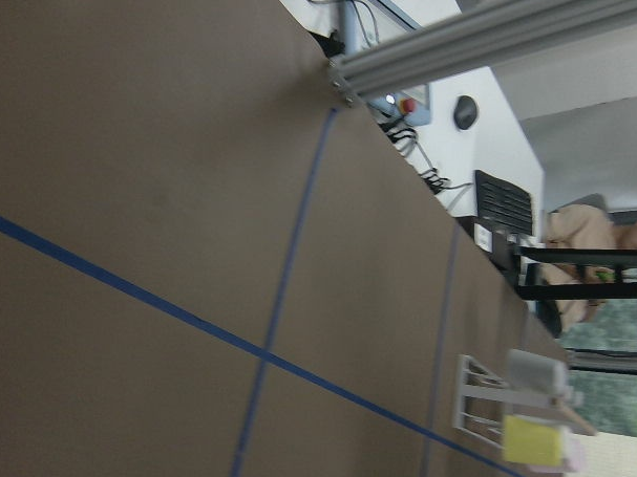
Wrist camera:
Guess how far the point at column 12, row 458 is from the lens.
About 34.3cm
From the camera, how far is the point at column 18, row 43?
About 37.0cm
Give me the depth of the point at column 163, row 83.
About 46.7cm
